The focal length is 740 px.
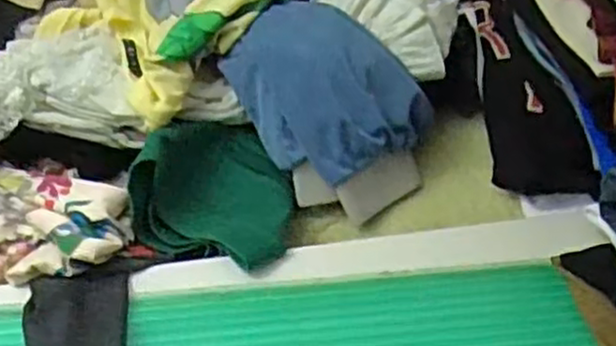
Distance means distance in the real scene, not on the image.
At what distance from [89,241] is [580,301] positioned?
1.280 feet

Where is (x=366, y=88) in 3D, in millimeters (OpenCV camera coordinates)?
(53, -77, 673)

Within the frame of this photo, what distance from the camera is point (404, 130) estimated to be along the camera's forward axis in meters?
0.68

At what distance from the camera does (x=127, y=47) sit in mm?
731

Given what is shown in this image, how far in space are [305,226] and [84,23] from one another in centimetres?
32.1

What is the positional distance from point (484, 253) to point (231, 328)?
8.72 inches

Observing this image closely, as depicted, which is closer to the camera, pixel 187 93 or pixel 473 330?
pixel 473 330

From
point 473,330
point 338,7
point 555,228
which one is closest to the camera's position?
point 473,330

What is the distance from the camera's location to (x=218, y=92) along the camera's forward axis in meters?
0.72

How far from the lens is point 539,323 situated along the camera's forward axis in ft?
1.84

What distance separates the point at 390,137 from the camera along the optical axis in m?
0.68

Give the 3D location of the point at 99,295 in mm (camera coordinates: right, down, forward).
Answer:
(-162, 96, 576)

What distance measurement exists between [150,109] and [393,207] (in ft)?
0.80

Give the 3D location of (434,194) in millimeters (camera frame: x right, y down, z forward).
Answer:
(122, 21, 715)

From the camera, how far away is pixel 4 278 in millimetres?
612

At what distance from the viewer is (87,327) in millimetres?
562

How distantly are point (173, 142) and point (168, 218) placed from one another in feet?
0.27

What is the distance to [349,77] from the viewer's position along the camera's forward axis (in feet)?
2.20

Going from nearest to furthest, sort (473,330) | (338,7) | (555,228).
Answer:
(473,330) → (555,228) → (338,7)

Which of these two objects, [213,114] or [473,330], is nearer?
[473,330]

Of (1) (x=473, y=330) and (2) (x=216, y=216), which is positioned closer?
(1) (x=473, y=330)

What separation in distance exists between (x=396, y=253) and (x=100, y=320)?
0.810ft

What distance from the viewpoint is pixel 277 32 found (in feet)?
2.26
